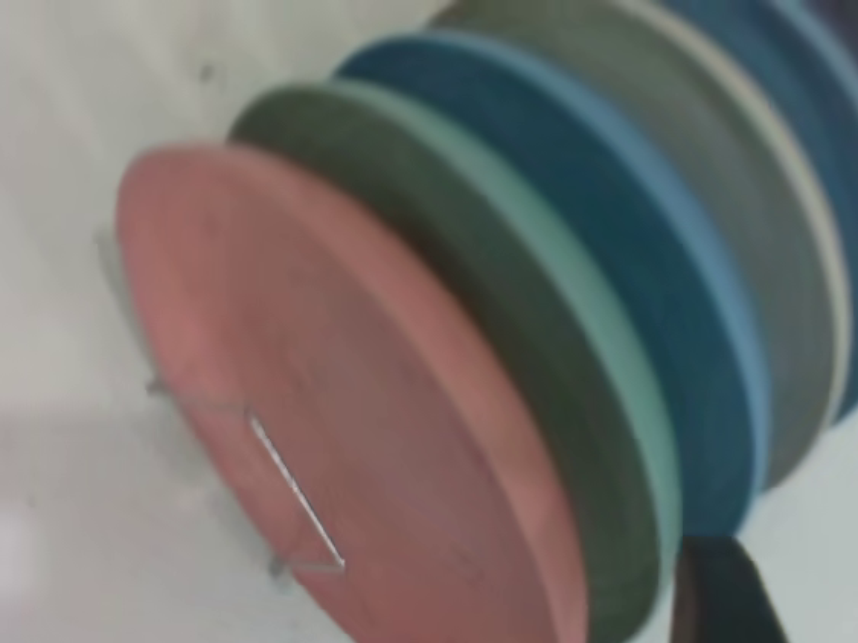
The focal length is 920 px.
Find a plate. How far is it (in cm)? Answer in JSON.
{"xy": [614, 189], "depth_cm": 22.5}
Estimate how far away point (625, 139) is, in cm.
22.5
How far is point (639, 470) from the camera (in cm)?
22.0
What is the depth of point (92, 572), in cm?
34.5
